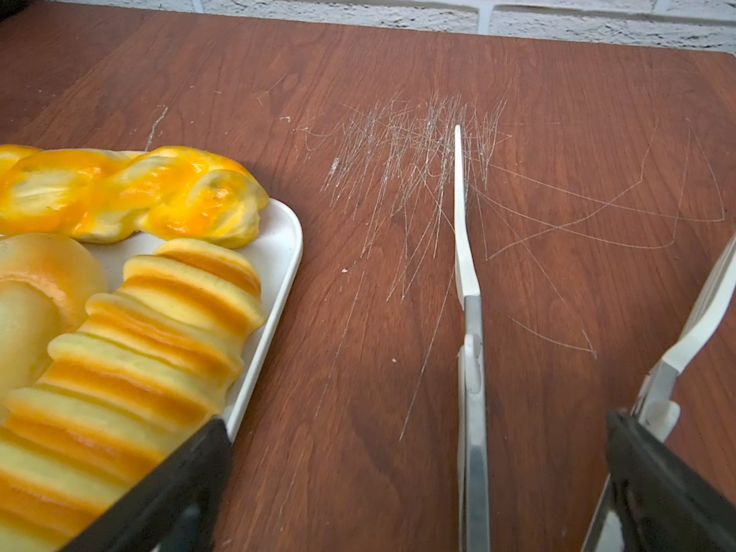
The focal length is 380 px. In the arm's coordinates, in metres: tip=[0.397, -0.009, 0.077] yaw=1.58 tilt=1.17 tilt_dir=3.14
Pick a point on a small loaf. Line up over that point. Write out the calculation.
Small loaf: at (136, 380)
Going straight down, the gripper lands at: (417, 484)
Gap right in the image ≈ -0.096 m
Gap up in the image ≈ 0.022 m
Image right, in the arm's axes = (cos(yaw), sin(yaw)) = (cos(1.58), sin(1.58)) = (-0.009, 1.000)
Image up, in the arm's axes = (-sin(yaw), cos(yaw)) = (-1.000, -0.009)
Move = gap right × image right + gap up × image up = -0.096 × (-0.009, 1.000) + 0.022 × (-1.000, -0.009) = (-0.021, -0.096) m
Target = tip + move = (0.397, -0.009) + (-0.021, -0.096) = (0.376, -0.105) m
Length of the move = √((-0.021)² + (-0.096)²) = 0.098 m
Lined up to begin with (within 0.02 m)? 0.098 ≥ 0.02, so no
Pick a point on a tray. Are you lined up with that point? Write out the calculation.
Tray: at (276, 251)
Going straight down, the gripper lands at: (417, 484)
Gap right in the image ≈ -0.075 m
Gap up in the image ≈ 0.095 m
Image right, in the arm's axes = (cos(yaw), sin(yaw)) = (cos(1.58), sin(1.58)) = (-0.009, 1.000)
Image up, in the arm's axes = (-sin(yaw), cos(yaw)) = (-1.000, -0.009)
Move = gap right × image right + gap up × image up = -0.075 × (-0.009, 1.000) + 0.095 × (-1.000, -0.009) = (-0.094, -0.076) m
Target = tip + move = (0.397, -0.009) + (-0.094, -0.076) = (0.303, -0.085) m
Length of the move = √((-0.094)² + (-0.076)²) = 0.121 m
Lined up (within 0.02 m)? 0.121 ≥ 0.02, so no
